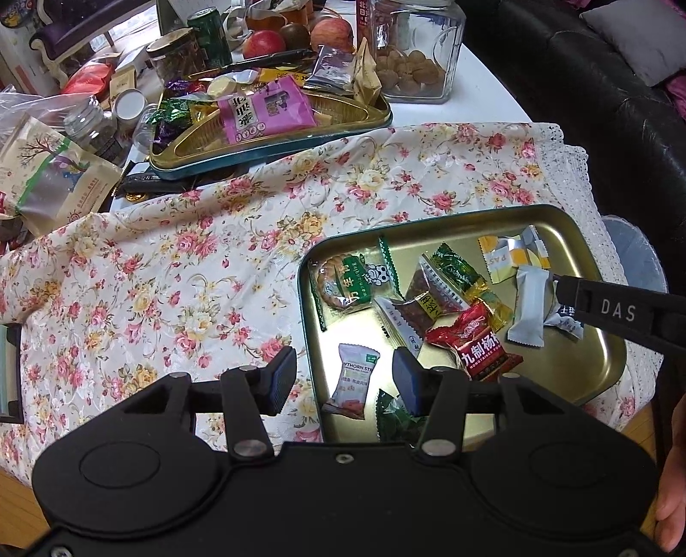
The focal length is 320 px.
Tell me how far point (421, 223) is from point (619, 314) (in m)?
0.215

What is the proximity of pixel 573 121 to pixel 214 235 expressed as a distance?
0.819 meters

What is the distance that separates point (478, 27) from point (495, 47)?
9.3 cm

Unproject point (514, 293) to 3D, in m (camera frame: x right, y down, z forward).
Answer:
(0.167, 0.014, 0.286)

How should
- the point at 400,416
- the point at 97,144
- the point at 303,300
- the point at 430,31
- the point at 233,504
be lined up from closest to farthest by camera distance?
the point at 233,504 < the point at 400,416 < the point at 303,300 < the point at 430,31 < the point at 97,144

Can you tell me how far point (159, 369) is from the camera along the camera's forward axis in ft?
0.884

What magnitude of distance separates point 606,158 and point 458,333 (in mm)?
628

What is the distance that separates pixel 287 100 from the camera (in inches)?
12.64

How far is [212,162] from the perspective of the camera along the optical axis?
31.5cm

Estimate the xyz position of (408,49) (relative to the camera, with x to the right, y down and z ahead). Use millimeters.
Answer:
(81, -298, 332)

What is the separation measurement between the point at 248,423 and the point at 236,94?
0.366 meters

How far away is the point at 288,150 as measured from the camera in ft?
1.095

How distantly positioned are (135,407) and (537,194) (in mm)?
417

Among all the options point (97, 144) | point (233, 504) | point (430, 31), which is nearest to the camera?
point (233, 504)

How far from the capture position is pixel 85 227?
11.45 inches

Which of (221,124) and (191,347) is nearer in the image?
(191,347)

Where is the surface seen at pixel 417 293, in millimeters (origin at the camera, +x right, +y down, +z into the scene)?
(60, 12, 265)

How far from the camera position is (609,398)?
234 mm

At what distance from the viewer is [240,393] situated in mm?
84

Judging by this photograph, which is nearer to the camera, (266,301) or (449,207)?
(266,301)

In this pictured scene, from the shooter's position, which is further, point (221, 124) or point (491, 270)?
point (221, 124)

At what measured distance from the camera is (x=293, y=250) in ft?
1.033

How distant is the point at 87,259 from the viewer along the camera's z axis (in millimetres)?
310
